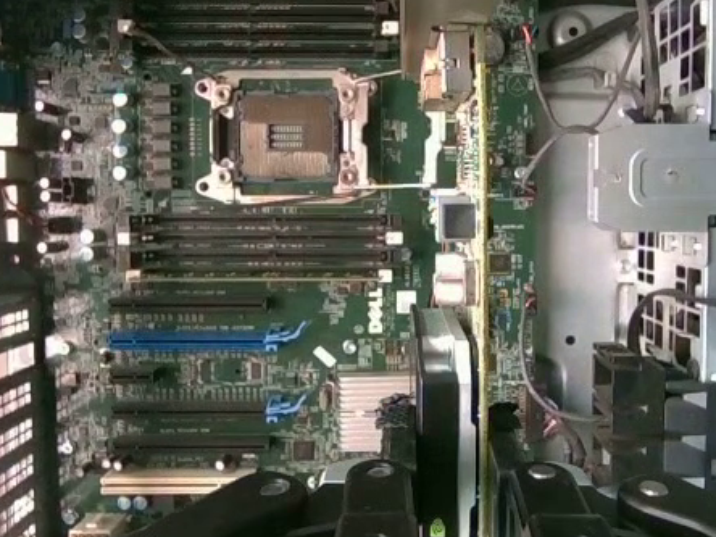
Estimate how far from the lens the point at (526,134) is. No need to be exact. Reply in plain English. Measured from the camera, the point at (526,134) is 14 inches away.
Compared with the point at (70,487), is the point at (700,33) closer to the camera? yep
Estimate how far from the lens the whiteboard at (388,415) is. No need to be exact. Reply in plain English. I don't see a whiteboard.
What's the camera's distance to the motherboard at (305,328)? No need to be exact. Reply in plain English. The range from the camera to the motherboard at (305,328) is 15 inches.
